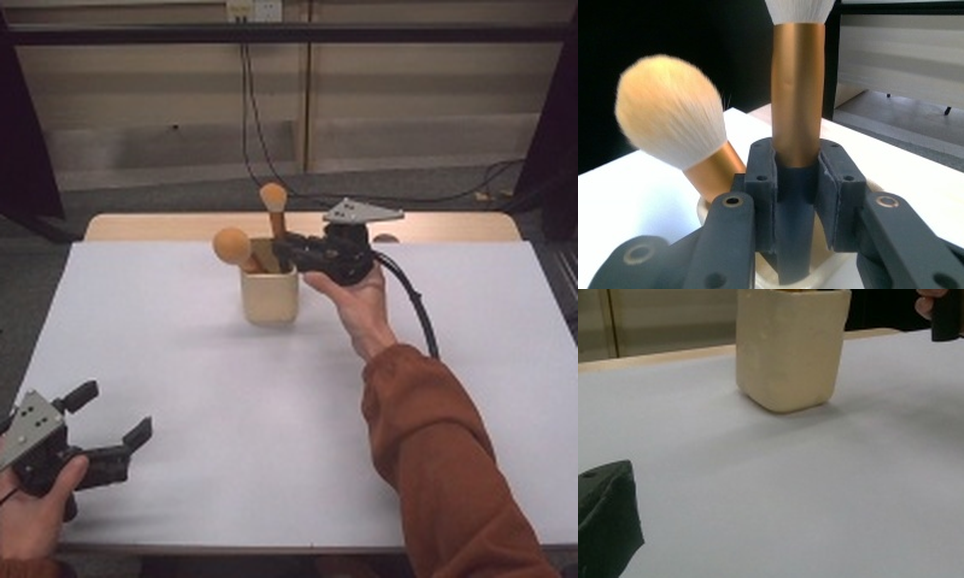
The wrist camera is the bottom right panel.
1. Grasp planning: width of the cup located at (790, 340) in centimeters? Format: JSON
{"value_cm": 9.8}
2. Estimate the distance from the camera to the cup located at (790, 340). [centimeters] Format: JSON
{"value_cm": 30.6}
